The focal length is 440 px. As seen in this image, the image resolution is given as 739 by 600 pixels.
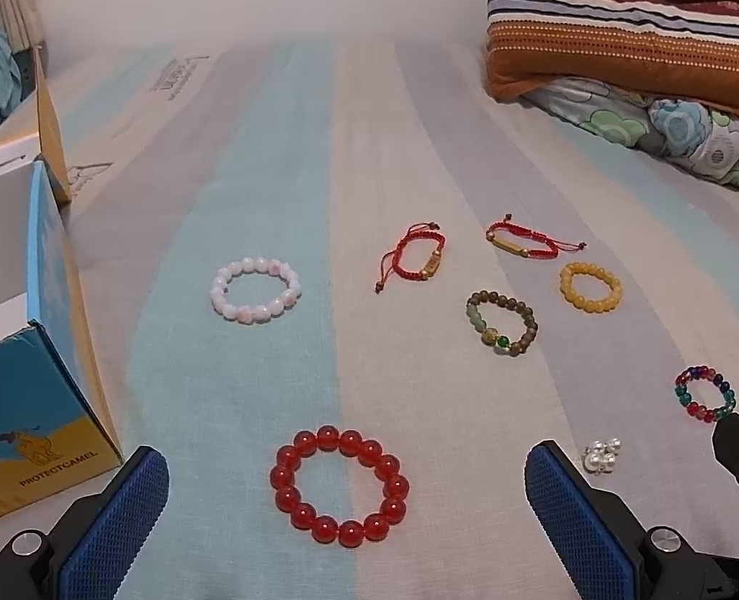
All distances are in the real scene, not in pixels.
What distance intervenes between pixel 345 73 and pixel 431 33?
1.328 ft

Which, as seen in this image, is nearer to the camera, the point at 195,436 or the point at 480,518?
the point at 480,518

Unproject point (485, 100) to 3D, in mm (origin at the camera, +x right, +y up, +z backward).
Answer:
(245, 421, -845)

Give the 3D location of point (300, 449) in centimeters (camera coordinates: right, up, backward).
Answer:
(-3.9, -8.5, -23.9)

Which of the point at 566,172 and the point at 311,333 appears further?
the point at 566,172

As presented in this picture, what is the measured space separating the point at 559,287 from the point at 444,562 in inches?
10.23

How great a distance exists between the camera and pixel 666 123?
678mm

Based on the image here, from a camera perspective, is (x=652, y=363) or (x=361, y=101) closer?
(x=652, y=363)

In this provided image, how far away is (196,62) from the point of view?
3.037 feet

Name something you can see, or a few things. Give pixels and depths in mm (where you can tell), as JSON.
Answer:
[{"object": "white bracelet", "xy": [256, 290]}, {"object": "striped bedsheet", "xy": [349, 146], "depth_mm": 590}, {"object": "brown-green bracelet", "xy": [502, 323]}, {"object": "blanket", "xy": [630, 24], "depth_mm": 642}, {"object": "red bead bracelet", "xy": [340, 486]}]

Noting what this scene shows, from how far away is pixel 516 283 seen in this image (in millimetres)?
366

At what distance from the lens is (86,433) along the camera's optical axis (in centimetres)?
19.0

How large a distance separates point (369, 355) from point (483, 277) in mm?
133

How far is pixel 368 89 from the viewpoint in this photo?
814 millimetres

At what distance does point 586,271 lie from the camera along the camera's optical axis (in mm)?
387

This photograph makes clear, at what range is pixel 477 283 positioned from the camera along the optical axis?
360 millimetres

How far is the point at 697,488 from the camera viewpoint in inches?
8.86

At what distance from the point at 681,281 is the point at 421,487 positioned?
38.0 cm
